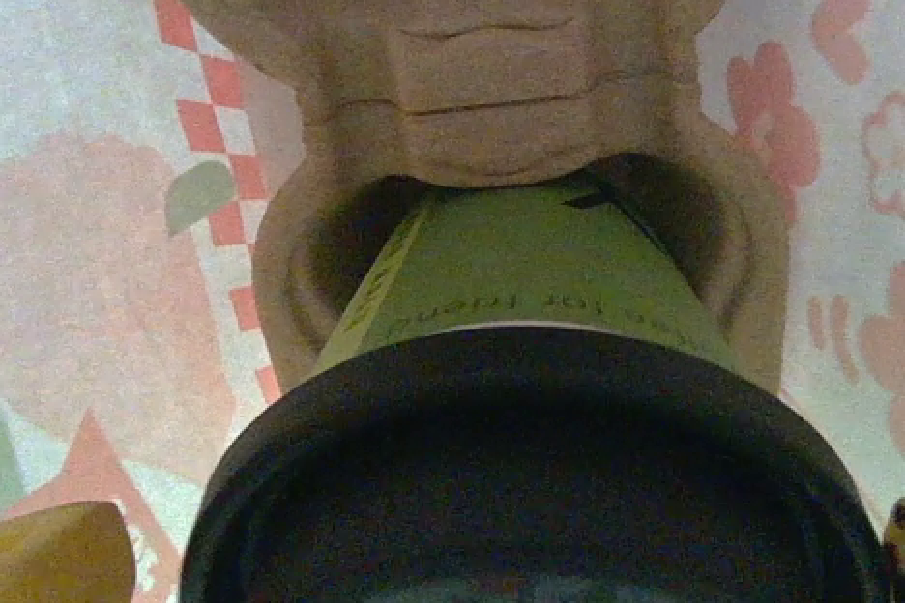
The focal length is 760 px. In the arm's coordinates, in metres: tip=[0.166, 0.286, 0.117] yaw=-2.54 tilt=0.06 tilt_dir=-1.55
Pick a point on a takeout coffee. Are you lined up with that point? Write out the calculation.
Takeout coffee: at (532, 542)
Going straight down, the gripper lands at: (505, 540)
Offset right in the picture ≈ 0.002 m
Offset up in the picture ≈ 0.019 m
Picture right, in the arm's axes = (cos(yaw), sin(yaw)) = (cos(-2.54), sin(-2.54)) = (-0.824, -0.566)
Picture up, in the arm's axes = (-sin(yaw), cos(yaw)) = (0.566, -0.824)
Move = offset right * picture right + offset up * picture up = 0.002 * (-0.824, -0.566) + 0.019 * (0.566, -0.824) = (0.009, -0.017) m
New position = tip + move = (0.166, 0.286) + (0.009, -0.017) = (0.175, 0.269) m
Length of the move = sqrt(0.009^2 + (-0.017)^2) = 0.019 m
Lined up (within 0.02 m)? 0.019 < 0.02, so yes
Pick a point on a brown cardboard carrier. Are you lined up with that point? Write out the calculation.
Brown cardboard carrier: at (465, 39)
Going straight down, the gripper lands at: (505, 540)
Offset right in the picture ≈ -0.004 m
Offset up in the picture ≈ 0.049 m
Picture right, in the arm's axes = (cos(yaw), sin(yaw)) = (cos(-2.54), sin(-2.54)) = (-0.824, -0.566)
Picture up, in the arm's axes = (-sin(yaw), cos(yaw)) = (0.566, -0.824)
Move = offset right * picture right + offset up * picture up = -0.004 * (-0.824, -0.566) + 0.049 * (0.566, -0.824) = (0.031, -0.038) m
New position = tip + move = (0.166, 0.286) + (0.031, -0.038) = (0.197, 0.248) m
Length of the move = sqrt(0.031^2 + (-0.038)^2) = 0.049 m
Lined up (within 0.02 m)? 0.049 >= 0.02, so no
